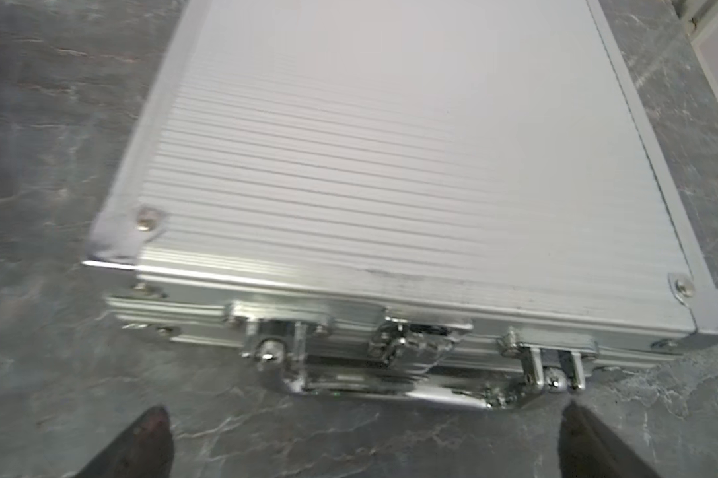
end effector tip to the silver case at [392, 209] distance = 7.1 cm.
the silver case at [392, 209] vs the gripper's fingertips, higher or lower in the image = Higher.
